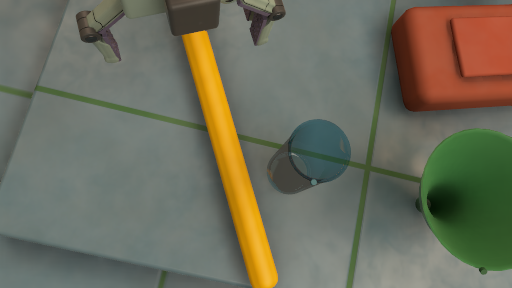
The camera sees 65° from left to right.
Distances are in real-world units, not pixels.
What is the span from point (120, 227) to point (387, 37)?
1.406 feet

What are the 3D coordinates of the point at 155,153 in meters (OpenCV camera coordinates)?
(-0.122, 0.012, 0.489)

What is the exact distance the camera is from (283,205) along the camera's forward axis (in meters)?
0.495

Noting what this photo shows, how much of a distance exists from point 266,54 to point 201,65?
0.322 feet

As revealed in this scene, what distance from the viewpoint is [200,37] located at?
488 mm

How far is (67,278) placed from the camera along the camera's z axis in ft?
1.622

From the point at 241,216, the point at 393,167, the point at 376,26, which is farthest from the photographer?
the point at 376,26

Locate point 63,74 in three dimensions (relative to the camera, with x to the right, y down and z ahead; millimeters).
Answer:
(-236, -85, 495)

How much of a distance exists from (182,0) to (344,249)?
1.205 ft

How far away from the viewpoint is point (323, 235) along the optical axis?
49.3 cm

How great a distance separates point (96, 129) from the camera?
486 millimetres

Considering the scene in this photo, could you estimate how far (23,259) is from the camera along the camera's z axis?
1.617 ft

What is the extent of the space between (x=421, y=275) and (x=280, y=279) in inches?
6.94

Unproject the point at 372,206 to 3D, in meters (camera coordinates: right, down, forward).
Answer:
(0.147, 0.079, 0.508)

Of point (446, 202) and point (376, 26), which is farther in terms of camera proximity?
point (376, 26)

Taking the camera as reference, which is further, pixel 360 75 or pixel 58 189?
pixel 360 75

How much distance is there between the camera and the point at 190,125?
501 millimetres

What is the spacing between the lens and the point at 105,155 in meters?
0.481

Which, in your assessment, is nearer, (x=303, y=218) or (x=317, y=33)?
(x=303, y=218)

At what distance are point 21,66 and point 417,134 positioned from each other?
537 mm

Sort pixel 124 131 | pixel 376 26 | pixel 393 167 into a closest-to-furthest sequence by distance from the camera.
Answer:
1. pixel 124 131
2. pixel 393 167
3. pixel 376 26

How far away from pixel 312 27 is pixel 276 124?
0.147 meters

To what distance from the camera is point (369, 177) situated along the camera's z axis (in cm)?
51.5
